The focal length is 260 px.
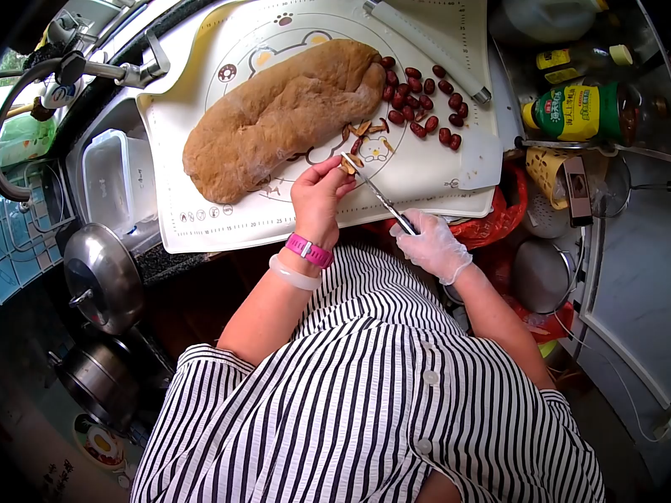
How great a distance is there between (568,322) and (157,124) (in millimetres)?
1150

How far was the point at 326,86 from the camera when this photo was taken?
326mm

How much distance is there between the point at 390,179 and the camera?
414mm

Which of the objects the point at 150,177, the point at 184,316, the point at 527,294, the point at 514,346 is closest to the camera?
the point at 514,346

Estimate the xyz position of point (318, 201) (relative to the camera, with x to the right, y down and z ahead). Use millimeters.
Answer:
(-21, -63, 318)

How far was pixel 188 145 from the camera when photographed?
0.357m

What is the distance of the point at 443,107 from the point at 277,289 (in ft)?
1.280

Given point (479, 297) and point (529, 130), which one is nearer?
point (479, 297)

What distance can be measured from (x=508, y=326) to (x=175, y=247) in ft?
2.009

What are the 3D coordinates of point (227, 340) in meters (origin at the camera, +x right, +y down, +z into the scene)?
(-0.143, 0.117, 0.302)

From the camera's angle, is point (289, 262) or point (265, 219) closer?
point (289, 262)

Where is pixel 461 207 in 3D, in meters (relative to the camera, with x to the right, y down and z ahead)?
(0.240, -0.085, 0.445)

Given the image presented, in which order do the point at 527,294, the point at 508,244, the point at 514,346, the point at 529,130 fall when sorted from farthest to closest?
the point at 508,244 → the point at 527,294 → the point at 529,130 → the point at 514,346

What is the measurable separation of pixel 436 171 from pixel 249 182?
311 millimetres

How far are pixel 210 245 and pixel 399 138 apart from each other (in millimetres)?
394

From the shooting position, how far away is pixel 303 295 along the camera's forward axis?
0.332 m

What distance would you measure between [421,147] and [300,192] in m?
0.219

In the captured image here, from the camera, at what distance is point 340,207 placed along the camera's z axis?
0.428 m

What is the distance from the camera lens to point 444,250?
0.319 metres

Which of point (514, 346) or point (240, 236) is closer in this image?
point (514, 346)

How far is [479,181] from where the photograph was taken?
1.304 ft

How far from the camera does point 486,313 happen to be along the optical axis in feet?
0.952

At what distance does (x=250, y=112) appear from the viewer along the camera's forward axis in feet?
1.105
